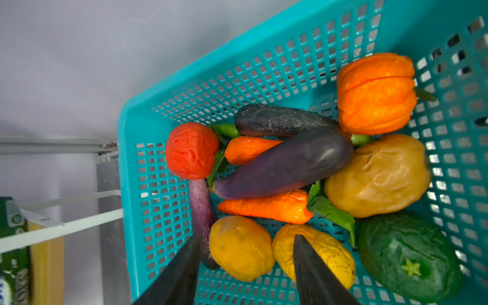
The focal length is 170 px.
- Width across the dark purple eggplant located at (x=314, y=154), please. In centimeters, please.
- 4.5 centimeters
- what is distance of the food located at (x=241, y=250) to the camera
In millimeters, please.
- 198 millimeters
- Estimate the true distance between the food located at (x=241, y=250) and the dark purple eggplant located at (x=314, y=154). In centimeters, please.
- 13.4 centimeters
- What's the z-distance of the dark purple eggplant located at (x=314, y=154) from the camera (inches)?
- 5.9 inches
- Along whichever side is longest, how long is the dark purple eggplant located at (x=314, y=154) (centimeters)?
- 16.8 centimeters
